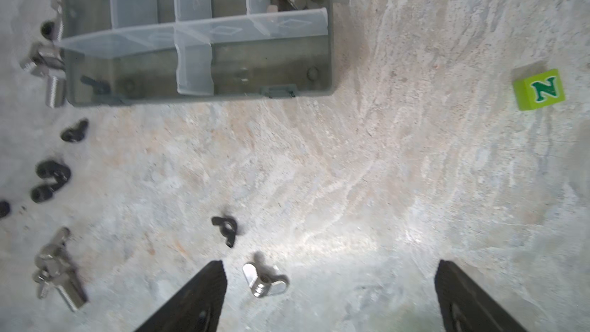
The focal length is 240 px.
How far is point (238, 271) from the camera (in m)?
0.295
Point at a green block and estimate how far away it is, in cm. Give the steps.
Pixel: (538, 91)
Opposite edges: (534, 75), (543, 106)
Apparent size = √((543 - 534)² + (106 - 75)²) = 32 px
Real size ≈ 2.8 cm
Depth = focal length × real size / apparent size = 240 × 2.8 / 32 = 21.0 cm
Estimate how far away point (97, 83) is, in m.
0.298
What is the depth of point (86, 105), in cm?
26.4
